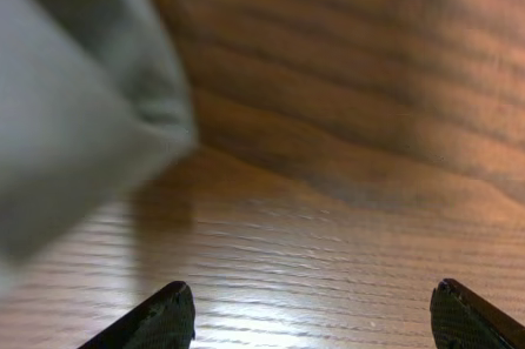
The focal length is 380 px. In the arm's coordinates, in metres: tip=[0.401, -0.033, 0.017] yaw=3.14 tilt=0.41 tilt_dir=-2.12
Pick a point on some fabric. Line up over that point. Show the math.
Fabric: at (64, 116)
Where the gripper would land: (292, 262)
Offset right in the image ≈ -0.063 m
Offset up in the image ≈ 0.046 m
Image right, in the arm's axes = (cos(yaw), sin(yaw)) = (cos(3.14), sin(3.14)) = (-1.000, 0.002)
Image up, in the arm's axes = (-sin(yaw), cos(yaw)) = (-0.002, -1.000)
Move = offset right × image right + offset up × image up = -0.063 × (-1.000, 0.002) + 0.046 × (-0.002, -1.000) = (0.063, -0.046) m
Goal = tip + move = (0.401, -0.033) + (0.063, -0.046) = (0.464, -0.079) m
Distance to move = √(0.063² + (-0.046)²) = 0.078 m
Lined up already (within 0.02 m)? 0.078 ≥ 0.02, so no
